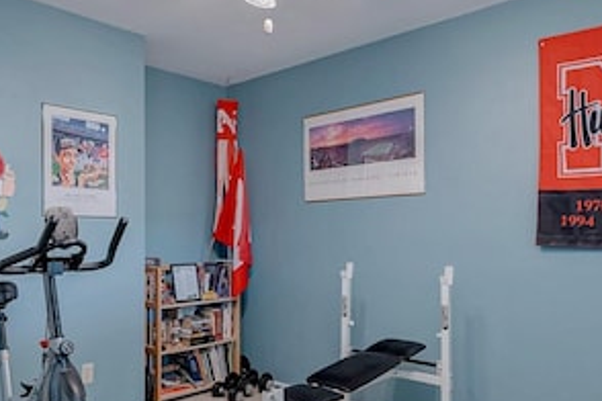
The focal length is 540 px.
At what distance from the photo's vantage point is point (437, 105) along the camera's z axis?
3.47 meters

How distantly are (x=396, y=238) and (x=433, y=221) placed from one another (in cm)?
27

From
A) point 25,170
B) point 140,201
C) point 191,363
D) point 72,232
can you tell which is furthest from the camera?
point 191,363

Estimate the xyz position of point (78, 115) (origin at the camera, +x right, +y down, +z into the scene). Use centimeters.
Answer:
(-131, -49, 306)

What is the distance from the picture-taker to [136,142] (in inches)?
133

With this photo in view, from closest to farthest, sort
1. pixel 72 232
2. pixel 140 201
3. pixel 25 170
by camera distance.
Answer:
pixel 72 232
pixel 25 170
pixel 140 201

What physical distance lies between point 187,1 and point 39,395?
2.15 meters

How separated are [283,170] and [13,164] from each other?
6.73 feet

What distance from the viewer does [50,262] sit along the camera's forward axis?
216 centimetres

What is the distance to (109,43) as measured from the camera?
3.25 meters

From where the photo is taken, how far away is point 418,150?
3529 millimetres

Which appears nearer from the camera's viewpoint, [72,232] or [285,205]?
[72,232]

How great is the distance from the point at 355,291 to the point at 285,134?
1329mm

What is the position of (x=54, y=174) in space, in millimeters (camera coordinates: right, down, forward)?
(-1406, -140, 2915)

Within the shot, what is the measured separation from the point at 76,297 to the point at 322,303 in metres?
1.77

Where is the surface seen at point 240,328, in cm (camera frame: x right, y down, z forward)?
(-52, 107, 438)

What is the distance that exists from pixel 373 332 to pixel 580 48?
200cm

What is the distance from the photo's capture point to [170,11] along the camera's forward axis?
3.10 meters

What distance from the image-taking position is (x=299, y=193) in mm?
4143

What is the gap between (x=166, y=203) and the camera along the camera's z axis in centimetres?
412

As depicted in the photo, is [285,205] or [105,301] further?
[285,205]

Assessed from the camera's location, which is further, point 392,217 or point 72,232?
point 392,217

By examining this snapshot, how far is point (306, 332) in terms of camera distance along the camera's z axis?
4.06 metres
